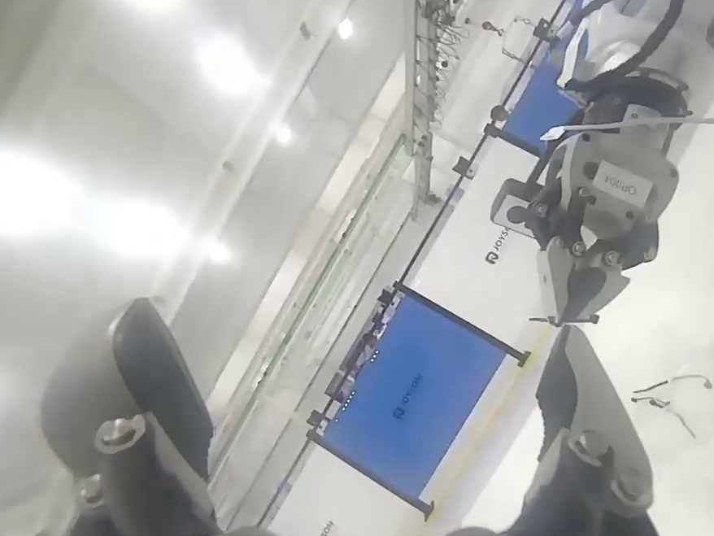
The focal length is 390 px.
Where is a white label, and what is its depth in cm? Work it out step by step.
Position in the image: (620, 184)
Endpoints: (596, 173), (647, 195)
Span in the image = sqrt((647 - 596)^2 + (195 - 173)^2) = 56 px
True span: about 3.5 cm
Depth = focal length * true span / span in the image = 390 * 3.5 / 56 = 24.4 cm
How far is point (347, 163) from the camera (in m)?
5.786
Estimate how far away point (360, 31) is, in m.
4.824
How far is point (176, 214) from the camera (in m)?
4.083
